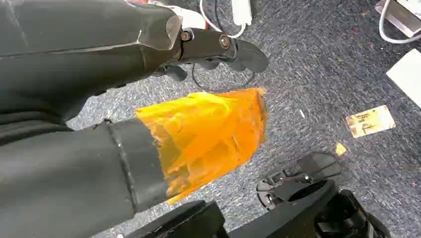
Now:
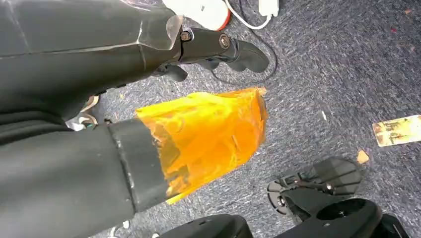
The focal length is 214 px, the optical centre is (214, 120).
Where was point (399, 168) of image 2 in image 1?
[374, 156]
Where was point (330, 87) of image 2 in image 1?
[305, 86]
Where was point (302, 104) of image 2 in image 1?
[281, 105]
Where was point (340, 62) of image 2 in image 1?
[312, 63]
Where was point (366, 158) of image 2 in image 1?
[344, 150]
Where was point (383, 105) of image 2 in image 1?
[353, 99]
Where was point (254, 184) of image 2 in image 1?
[244, 185]
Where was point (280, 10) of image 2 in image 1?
[253, 19]
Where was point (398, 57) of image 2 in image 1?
[361, 55]
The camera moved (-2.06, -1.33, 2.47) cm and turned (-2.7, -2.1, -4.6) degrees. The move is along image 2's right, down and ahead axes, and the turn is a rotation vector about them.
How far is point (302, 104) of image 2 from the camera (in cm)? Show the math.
Same point in image 1: (281, 105)
Lens distortion: small
Without the rotation = (281, 105) rotated by (2.7, 2.1, 4.6) degrees = (291, 100)
Shift in x = 291 - 302 = -11 px
Pixels from centre = 291 - 214 = 77 px
Depth = (focal length * move right - pixels from centre * move ahead) / shift = (214 * (-2.06) - 77 * 2.47) / (-11) = (-440.84 - 190.19) / (-11) = -631.03 / (-11) = 57.4 cm
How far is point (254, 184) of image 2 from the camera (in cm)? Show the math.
Same point in image 1: (244, 185)
Lens distortion: small
Without the rotation = (244, 185) rotated by (2.7, 2.1, 4.6) degrees = (247, 177)
Shift in x = 247 - 254 = -7 px, too small to triangulate
Estimated depth ≈ 65.5 cm
